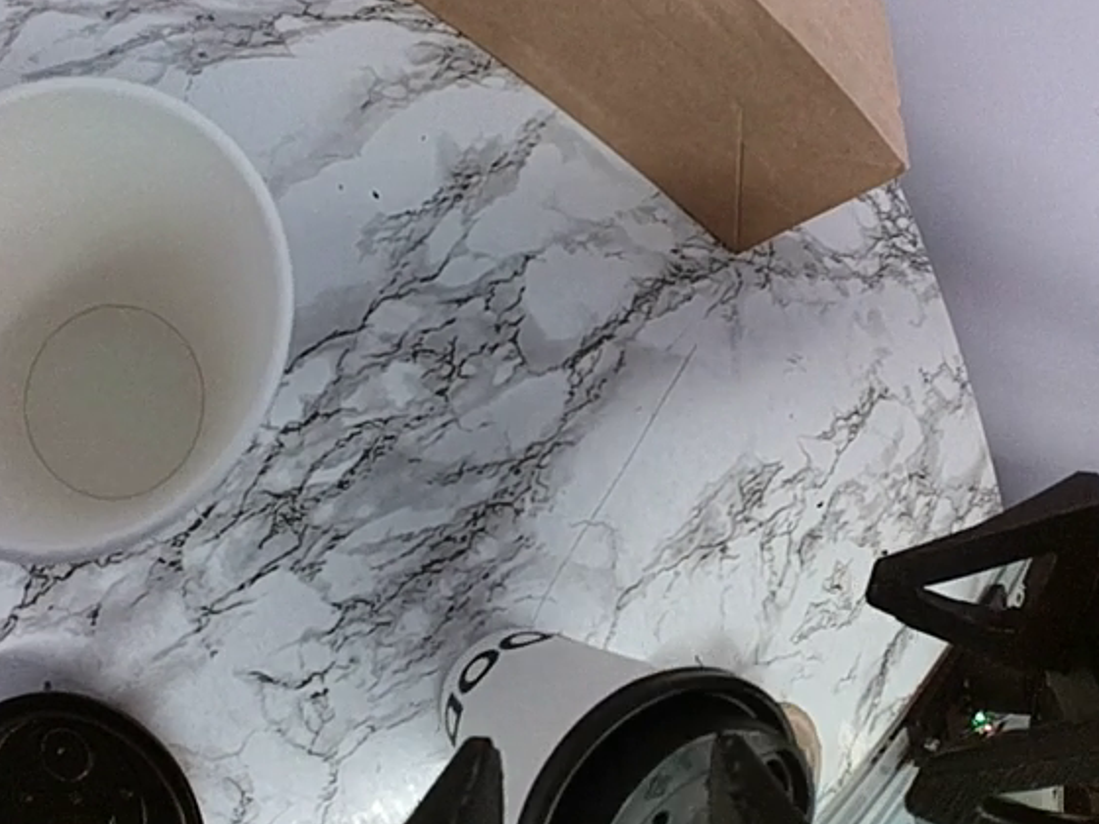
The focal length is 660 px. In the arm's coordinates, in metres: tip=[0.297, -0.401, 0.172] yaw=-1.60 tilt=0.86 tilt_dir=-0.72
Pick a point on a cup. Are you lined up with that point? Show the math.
Cup: pixel (126, 297)
Going straight down, the gripper lands at: (345, 639)
Gap right in the image ≈ -0.086 m
Gap up in the image ≈ 0.108 m
Image right, in the arm's axes = (cos(yaw), sin(yaw)) = (cos(-1.60), sin(-1.60)) = (-0.029, -1.000)
Image up, in the arm's axes = (-sin(yaw), cos(yaw)) = (1.000, -0.029)
Move = gap right · image right + gap up · image up = -0.086 · (-0.029, -1.000) + 0.108 · (1.000, -0.029) = (0.110, 0.083) m
Target = tip + move = (0.297, -0.401) + (0.110, 0.083) = (0.407, -0.318) m
Length of the move = √(0.110² + 0.083²) = 0.138 m
Lined up (within 0.02 m)? 0.138 ≥ 0.02, so no
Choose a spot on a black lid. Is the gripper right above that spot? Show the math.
Black lid: pixel (118, 807)
Going straight down, the gripper lands at: (345, 639)
Gap right in the image ≈ -0.088 m
Gap up in the image ≈ -0.061 m
Image right, in the arm's axes = (cos(yaw), sin(yaw)) = (cos(-1.60), sin(-1.60)) = (-0.029, -1.000)
Image up, in the arm's axes = (-sin(yaw), cos(yaw)) = (1.000, -0.029)
Move = gap right · image right + gap up · image up = -0.088 · (-0.029, -1.000) + (-0.061) · (1.000, -0.029) = (-0.058, 0.090) m
Target = tip + move = (0.297, -0.401) + (-0.058, 0.090) = (0.239, -0.311) m
Length of the move = √((-0.058)² + 0.090²) = 0.107 m
Lined up (within 0.02 m)? 0.107 ≥ 0.02, so no
